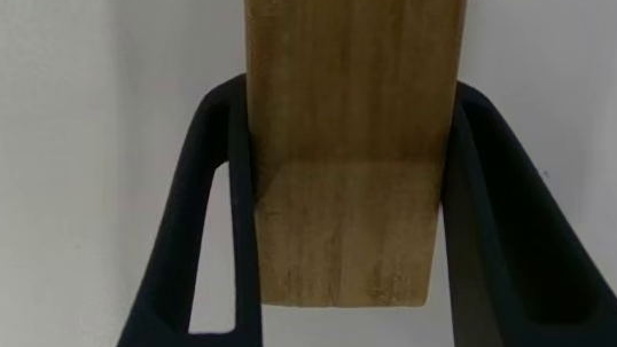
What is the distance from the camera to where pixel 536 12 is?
16.3 centimetres

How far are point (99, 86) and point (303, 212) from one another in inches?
2.67

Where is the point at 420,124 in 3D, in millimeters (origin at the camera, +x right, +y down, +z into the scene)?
(16, -7, 103)

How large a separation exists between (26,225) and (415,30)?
0.372 ft

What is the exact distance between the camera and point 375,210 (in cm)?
11.1

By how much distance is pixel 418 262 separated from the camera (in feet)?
0.381

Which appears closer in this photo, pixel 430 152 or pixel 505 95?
pixel 430 152

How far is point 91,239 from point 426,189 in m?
0.097

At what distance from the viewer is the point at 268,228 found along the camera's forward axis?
11.3 cm

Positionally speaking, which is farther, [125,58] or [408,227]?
[125,58]

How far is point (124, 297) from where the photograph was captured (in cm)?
18.5

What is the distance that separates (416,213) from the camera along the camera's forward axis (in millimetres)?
111

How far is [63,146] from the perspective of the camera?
0.534ft

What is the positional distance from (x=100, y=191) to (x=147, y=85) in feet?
0.095

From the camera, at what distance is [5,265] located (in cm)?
17.6

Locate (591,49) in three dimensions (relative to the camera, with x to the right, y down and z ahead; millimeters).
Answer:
(65, -29, 170)

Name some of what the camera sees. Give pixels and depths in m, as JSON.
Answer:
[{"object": "arched building blocks", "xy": [354, 99], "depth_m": 0.101}]

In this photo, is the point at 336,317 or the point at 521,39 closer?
the point at 521,39
